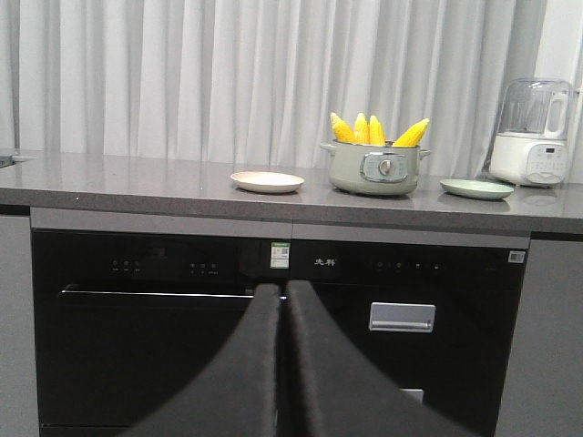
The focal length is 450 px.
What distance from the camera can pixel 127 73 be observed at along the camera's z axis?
1.53m

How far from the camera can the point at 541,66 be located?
164.3 centimetres

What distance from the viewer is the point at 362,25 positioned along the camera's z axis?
1537 millimetres

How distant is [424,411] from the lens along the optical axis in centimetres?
6.4

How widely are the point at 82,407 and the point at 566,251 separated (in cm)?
121.8

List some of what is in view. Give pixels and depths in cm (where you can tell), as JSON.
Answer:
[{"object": "grey counter", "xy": [138, 186]}, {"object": "pale green pot", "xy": [375, 171], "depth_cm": 110.9}]

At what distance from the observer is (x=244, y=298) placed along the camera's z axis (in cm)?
105.1

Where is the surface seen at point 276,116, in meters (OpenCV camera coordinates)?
(-0.021, -0.300, 1.609)

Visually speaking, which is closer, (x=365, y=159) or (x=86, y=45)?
(x=365, y=159)

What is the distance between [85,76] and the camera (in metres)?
1.54

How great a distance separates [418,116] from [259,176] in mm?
716

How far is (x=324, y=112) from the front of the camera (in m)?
1.58

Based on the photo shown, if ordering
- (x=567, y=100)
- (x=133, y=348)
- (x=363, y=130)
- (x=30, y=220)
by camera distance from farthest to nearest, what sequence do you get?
(x=567, y=100)
(x=363, y=130)
(x=133, y=348)
(x=30, y=220)

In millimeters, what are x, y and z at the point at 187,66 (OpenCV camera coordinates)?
(-322, -454, 1532)

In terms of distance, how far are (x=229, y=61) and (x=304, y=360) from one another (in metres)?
1.55

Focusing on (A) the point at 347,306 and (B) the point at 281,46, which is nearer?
(A) the point at 347,306

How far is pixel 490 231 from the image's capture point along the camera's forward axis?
1082 mm

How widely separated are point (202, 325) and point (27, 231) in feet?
1.43
